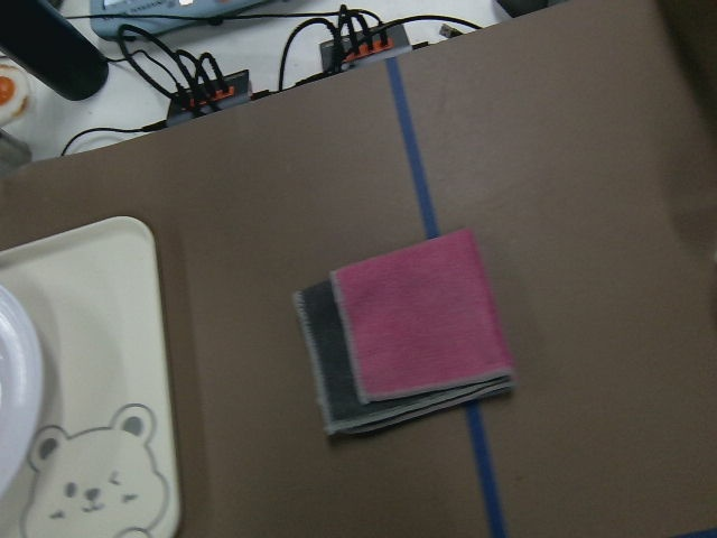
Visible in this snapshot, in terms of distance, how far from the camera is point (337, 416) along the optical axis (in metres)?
0.374

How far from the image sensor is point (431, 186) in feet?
1.344

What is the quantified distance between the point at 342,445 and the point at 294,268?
0.136 metres

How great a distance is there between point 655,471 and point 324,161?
32.8 centimetres

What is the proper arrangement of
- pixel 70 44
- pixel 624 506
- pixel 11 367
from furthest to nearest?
pixel 70 44, pixel 11 367, pixel 624 506

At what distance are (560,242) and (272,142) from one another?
0.797ft

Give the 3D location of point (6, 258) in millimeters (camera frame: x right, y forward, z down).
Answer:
(-292, 427, -7)

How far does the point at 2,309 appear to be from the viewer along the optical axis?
1.365 ft

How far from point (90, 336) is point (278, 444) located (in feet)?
0.564

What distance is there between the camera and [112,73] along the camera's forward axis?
0.590m

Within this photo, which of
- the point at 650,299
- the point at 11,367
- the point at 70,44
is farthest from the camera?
the point at 70,44

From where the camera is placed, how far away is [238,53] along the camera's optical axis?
0.564m

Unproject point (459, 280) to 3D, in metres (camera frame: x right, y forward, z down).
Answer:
(0.076, 0.388, 0.010)

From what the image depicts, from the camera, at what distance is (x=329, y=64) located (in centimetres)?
51.6

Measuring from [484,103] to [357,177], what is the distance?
121 mm

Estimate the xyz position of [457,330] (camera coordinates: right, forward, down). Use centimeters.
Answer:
(7.3, 37.9, 4.6)

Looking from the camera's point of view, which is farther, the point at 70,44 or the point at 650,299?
the point at 70,44

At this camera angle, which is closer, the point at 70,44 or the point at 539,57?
the point at 539,57

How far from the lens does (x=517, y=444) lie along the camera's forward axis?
35.9cm

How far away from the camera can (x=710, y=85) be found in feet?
1.333

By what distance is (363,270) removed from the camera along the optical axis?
395 mm

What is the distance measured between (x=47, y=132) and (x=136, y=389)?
0.346 metres
